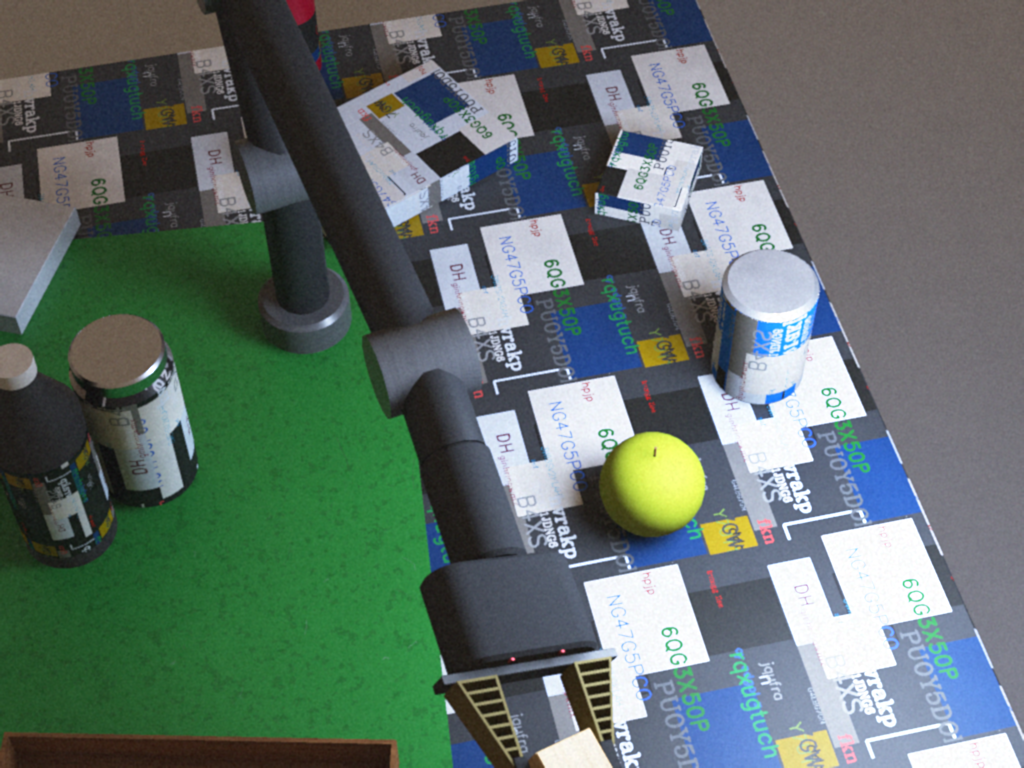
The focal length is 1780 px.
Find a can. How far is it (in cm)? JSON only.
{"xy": [764, 326], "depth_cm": 134.0}
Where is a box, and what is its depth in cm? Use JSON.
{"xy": [648, 180], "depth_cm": 153.8}
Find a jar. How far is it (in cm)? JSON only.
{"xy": [133, 409], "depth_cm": 125.9}
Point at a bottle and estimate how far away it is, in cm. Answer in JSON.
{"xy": [50, 466], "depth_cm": 122.9}
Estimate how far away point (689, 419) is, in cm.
141.1
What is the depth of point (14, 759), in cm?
121.9
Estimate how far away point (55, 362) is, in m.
1.448
